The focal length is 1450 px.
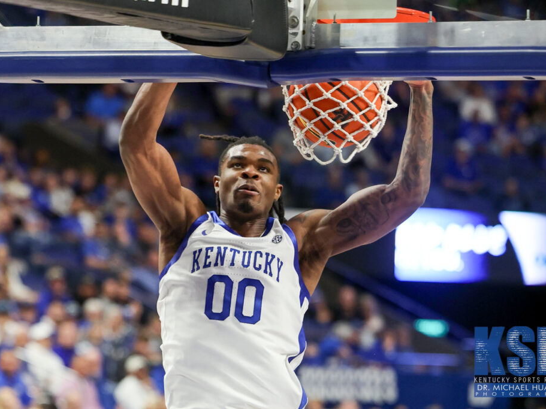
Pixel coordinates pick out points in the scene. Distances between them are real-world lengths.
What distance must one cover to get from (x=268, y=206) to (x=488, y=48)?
2113 mm

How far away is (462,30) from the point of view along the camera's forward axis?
389 cm

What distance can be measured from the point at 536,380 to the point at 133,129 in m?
9.82

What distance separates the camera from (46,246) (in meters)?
14.4

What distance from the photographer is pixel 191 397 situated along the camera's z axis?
506 centimetres

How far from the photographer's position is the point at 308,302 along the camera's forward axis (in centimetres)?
572

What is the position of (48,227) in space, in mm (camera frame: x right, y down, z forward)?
(-2277, 237, 14631)

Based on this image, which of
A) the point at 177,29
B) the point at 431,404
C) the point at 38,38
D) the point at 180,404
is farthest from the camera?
the point at 431,404

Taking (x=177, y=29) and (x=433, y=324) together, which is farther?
(x=433, y=324)

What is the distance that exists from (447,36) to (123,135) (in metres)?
1.72

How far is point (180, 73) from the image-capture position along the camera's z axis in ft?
13.4

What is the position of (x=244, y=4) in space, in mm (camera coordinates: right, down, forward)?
(-69, -493, 3556)

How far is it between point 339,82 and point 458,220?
1043cm

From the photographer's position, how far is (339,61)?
3.95m

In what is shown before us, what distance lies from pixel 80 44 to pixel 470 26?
114 cm

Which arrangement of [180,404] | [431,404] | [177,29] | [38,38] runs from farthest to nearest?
1. [431,404]
2. [180,404]
3. [38,38]
4. [177,29]

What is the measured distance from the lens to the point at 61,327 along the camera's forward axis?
1256 centimetres

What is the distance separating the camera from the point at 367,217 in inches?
236

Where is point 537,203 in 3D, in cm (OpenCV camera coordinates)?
(277, -1, 1518)

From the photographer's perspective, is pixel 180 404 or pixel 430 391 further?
pixel 430 391

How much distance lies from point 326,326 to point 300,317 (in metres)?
8.72

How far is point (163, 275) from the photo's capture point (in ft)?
18.2

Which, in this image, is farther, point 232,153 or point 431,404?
point 431,404
